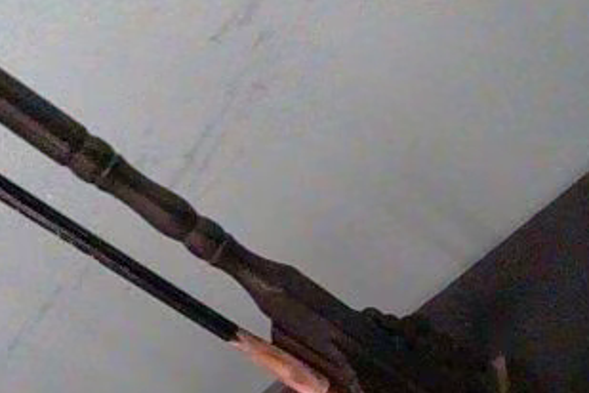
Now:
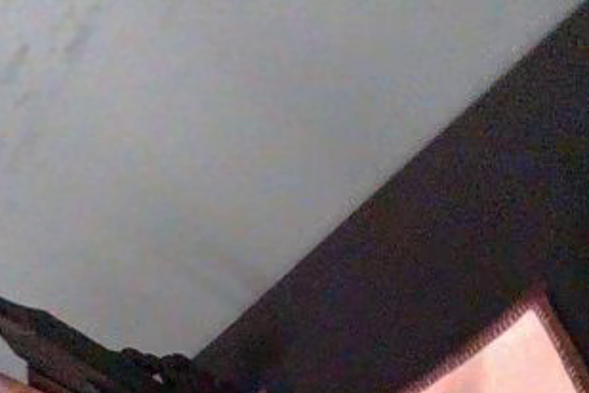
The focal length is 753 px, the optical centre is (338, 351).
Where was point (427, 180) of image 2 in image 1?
out of view
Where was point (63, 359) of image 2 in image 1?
[309, 318]
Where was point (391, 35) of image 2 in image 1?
out of view
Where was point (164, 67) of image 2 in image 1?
out of view
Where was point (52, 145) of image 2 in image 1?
[284, 89]
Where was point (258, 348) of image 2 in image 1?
[487, 307]
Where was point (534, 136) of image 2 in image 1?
out of view
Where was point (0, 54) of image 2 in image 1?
out of view
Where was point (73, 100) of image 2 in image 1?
[308, 39]
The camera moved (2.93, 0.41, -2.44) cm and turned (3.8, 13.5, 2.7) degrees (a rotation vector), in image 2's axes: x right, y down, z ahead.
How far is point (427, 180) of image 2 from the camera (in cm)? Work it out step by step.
Match in image 1: out of view, so can't triangulate
Depth by eye ≈ 38.9 cm
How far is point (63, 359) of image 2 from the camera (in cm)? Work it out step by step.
Match in image 1: (309, 318)
Lens distortion: small
Without the rotation = (309, 318) rotated by (-3.8, -13.5, -2.7) degrees = (126, 374)
Disparity in x = 126 - 63 = 63 px
Pixels from centre = 126 - 338 = -212 px
Depth = (focal length * move right - pixels from centre * move ahead) / disparity = (753 * 2.93 - (-212) * (-2.44)) / 63 = (2206.29 - 517.28) / 63 = 1689.01 / 63 = 26.8 cm
